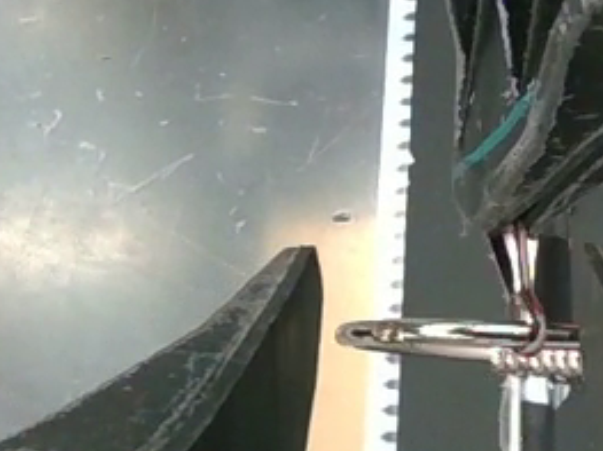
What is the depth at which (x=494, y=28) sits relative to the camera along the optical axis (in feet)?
0.485

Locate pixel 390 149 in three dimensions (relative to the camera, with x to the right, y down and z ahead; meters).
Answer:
(0.042, -0.035, 0.459)

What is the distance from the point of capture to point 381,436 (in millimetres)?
428

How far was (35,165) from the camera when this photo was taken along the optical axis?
53.9 cm

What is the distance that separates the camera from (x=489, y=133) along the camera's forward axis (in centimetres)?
15.6

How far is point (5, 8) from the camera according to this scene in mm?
577

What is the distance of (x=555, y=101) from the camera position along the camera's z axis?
0.394 feet

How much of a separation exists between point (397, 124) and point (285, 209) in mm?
66

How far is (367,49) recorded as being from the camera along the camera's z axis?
1.565ft

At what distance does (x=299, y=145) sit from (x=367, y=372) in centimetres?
11.4

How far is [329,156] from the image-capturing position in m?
0.471

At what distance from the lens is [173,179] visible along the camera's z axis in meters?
0.503

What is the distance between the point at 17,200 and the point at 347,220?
0.603ft

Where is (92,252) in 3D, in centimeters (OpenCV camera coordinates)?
(-10.0, 1.3, 51.1)

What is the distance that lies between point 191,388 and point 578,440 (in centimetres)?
33.1

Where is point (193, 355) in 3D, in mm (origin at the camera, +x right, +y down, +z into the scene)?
(-10, 13, 105)

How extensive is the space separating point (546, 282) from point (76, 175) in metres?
0.250
